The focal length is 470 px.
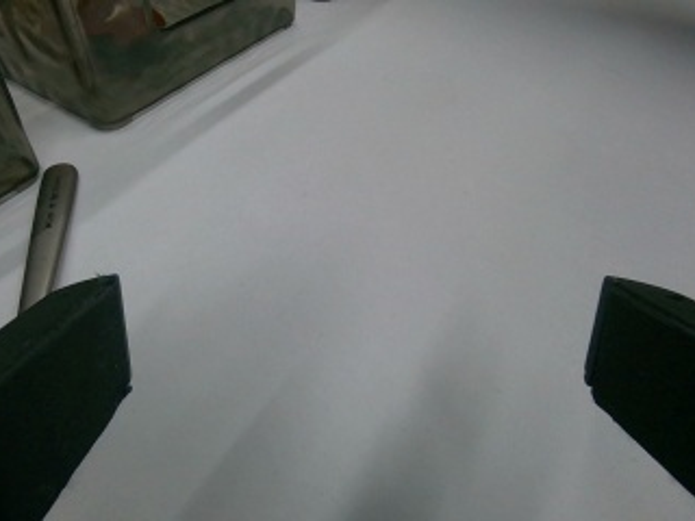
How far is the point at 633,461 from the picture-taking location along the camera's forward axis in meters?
0.142

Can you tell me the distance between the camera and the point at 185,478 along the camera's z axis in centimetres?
12.0

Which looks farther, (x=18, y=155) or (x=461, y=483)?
(x=18, y=155)

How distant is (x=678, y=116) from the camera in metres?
0.274

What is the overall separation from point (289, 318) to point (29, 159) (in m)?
0.119

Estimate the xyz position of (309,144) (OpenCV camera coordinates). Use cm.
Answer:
(-1.8, -5.3, 21.6)

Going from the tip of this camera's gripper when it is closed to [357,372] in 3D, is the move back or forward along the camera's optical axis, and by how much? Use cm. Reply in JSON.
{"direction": "forward", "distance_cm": 3.3}

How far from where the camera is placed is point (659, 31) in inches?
13.56

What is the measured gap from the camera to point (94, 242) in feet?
0.537

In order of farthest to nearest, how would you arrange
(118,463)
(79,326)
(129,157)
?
(129,157) > (118,463) > (79,326)

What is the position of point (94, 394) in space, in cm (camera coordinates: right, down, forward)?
(-4.0, 2.1, 7.2)

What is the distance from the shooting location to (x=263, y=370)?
0.468 feet

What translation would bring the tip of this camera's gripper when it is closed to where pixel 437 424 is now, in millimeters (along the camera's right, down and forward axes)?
(25, 41, 26)

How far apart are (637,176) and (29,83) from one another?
288mm

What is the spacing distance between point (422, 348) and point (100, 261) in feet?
0.374

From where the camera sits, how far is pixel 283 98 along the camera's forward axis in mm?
236

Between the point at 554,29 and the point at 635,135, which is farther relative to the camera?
the point at 554,29

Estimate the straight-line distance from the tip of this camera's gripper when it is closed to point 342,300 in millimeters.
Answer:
50

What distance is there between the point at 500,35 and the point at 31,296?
305 millimetres

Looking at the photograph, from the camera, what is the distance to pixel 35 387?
0.194ft

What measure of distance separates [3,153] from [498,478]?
19.6 cm

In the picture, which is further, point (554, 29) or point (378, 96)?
point (554, 29)

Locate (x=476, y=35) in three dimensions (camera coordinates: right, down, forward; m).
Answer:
(0.082, -0.145, 0.308)

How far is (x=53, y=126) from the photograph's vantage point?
0.199 meters

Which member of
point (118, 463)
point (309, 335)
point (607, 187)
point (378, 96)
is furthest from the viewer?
point (378, 96)

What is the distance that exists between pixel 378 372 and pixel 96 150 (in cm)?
15.0

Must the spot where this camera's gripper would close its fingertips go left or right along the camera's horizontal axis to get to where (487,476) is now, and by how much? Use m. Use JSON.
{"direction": "right", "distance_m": 0.037}
